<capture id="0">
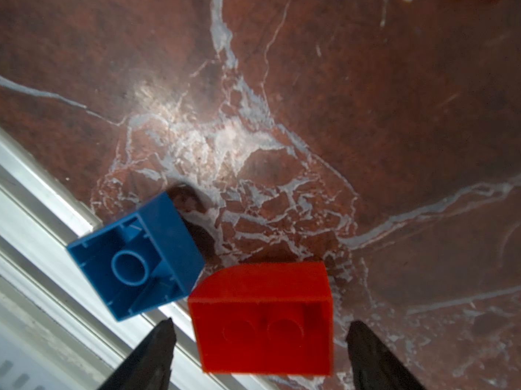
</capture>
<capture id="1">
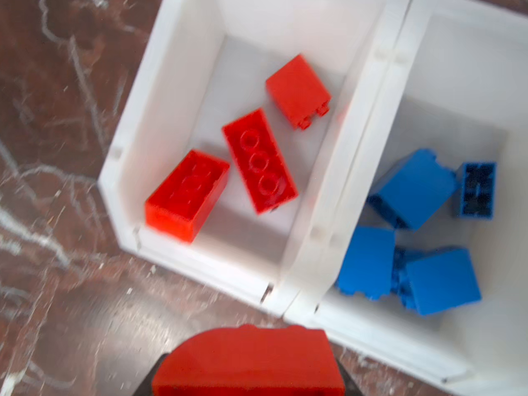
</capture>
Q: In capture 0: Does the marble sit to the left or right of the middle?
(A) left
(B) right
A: B
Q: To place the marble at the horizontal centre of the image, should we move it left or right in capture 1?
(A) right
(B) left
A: A
